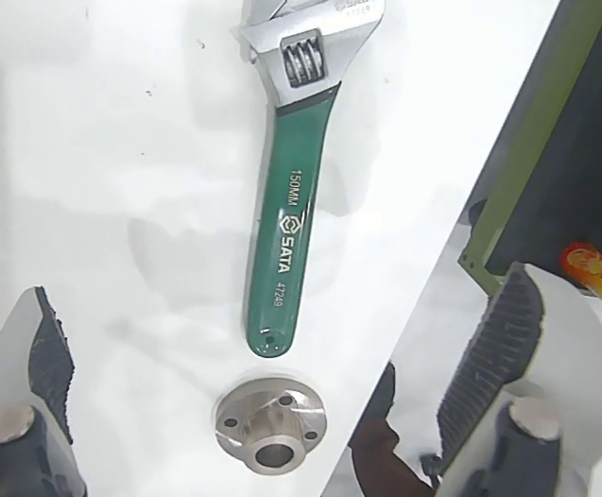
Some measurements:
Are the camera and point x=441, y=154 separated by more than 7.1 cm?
Yes
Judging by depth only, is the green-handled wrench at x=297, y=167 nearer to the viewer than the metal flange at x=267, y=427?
Yes
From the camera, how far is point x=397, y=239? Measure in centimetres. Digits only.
18
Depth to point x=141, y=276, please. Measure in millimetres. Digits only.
178
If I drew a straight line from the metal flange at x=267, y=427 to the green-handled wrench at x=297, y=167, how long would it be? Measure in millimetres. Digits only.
119
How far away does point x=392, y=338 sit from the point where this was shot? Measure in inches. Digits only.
8
